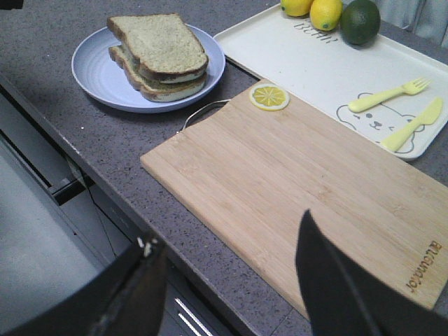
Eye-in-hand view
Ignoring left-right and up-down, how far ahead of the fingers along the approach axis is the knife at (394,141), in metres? Roughly 0.353 metres ahead of the tips.
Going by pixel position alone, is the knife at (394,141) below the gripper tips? No.
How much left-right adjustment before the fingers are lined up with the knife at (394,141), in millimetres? Estimate: 228 millimetres right.
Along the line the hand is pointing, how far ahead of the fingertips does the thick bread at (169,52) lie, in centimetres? Still 41.5 centimetres.
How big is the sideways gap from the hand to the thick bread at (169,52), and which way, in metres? 0.081 metres left.
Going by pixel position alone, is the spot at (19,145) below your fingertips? No.
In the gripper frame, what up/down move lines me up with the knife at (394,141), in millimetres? Go 71 millimetres down.
